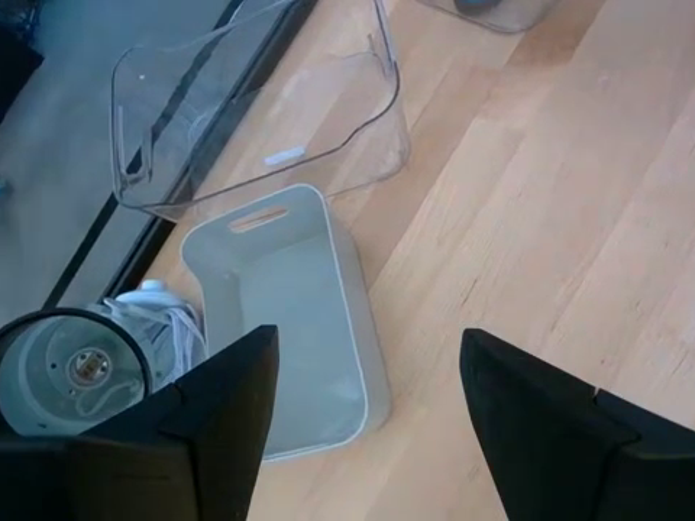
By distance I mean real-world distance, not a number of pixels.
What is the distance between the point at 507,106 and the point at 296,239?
218 mm

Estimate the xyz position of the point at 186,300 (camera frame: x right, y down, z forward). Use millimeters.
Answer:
(-167, 41, 475)

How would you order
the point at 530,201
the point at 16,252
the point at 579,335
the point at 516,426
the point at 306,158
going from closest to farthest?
the point at 516,426 < the point at 579,335 < the point at 530,201 < the point at 306,158 < the point at 16,252

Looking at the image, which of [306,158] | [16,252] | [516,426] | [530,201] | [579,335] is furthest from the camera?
[16,252]

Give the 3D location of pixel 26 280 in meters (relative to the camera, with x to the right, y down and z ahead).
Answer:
(-1.361, 0.083, 1.904)

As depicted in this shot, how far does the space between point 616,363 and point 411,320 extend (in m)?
0.146

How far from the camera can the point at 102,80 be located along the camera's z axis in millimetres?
2105

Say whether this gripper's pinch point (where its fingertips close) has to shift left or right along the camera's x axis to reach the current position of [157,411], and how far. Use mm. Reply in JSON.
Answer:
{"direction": "left", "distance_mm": 31}

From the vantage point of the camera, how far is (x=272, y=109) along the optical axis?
51.1cm

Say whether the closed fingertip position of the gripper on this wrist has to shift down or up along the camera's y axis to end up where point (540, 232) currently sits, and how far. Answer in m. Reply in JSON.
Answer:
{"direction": "up", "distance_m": 0.042}

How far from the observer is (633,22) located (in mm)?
393

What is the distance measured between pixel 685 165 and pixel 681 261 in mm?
72

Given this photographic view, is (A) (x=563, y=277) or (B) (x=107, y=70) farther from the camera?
(B) (x=107, y=70)

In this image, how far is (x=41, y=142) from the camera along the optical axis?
84.56 inches

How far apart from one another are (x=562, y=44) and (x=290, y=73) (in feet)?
0.890

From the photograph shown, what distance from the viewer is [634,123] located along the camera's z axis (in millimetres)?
369

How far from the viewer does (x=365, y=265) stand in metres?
0.416

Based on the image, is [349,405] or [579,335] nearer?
[579,335]

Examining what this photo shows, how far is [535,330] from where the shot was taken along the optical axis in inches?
13.83

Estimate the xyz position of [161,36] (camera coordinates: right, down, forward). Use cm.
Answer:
(-82.3, -98.8, 202.5)

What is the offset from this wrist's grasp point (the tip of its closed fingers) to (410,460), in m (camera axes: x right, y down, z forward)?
(0.043, 0.132, 0.245)

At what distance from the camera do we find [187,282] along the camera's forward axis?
0.483 metres

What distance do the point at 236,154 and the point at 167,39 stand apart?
1843 mm

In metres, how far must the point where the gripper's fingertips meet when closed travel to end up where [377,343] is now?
0.280

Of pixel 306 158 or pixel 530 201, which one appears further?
pixel 306 158

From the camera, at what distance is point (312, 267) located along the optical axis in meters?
0.430

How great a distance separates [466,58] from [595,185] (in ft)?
0.557
